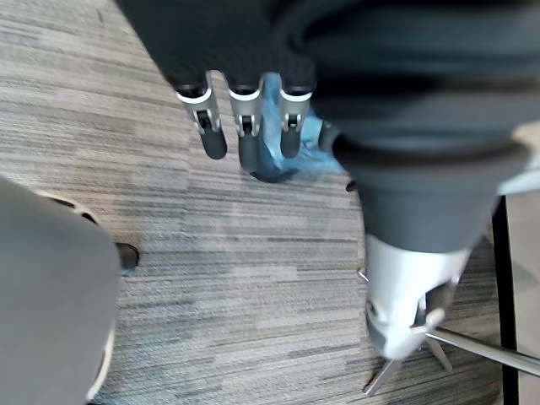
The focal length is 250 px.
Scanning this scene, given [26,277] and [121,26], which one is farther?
[121,26]

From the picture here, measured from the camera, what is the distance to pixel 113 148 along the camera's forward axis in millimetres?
506

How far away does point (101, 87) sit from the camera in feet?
1.675

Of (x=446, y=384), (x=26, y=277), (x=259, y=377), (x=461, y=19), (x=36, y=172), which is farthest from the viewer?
(x=446, y=384)

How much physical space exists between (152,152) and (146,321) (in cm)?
34.1

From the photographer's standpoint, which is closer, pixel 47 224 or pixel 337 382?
pixel 47 224

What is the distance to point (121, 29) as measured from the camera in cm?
53.5

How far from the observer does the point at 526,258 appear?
2.735ft

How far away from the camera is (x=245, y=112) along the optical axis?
0.404 feet

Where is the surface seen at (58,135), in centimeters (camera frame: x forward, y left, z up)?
(47.5, 41.6, 14.2)

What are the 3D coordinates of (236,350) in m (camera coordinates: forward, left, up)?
(0.561, 0.094, -0.308)

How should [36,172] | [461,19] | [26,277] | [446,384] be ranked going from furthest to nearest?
1. [446,384]
2. [36,172]
3. [26,277]
4. [461,19]

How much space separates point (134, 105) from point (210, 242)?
1.073ft

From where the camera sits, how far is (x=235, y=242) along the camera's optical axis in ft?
1.902

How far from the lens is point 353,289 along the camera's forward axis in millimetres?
697

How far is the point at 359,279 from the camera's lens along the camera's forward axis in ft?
2.325

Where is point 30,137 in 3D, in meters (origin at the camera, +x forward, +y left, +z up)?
(0.459, 0.455, 0.133)

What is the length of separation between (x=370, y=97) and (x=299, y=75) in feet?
0.096

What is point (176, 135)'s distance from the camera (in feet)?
1.816

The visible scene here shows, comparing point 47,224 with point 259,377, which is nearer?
point 47,224

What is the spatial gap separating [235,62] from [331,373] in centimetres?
74.5

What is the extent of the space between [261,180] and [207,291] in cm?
27.9

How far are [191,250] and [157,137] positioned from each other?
0.251 m
